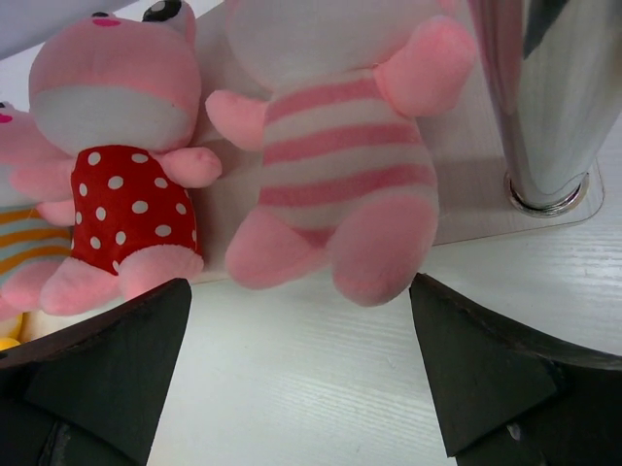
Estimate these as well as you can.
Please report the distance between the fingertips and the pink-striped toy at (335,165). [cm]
5 cm

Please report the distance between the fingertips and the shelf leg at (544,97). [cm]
10 cm

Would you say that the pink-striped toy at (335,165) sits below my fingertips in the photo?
no

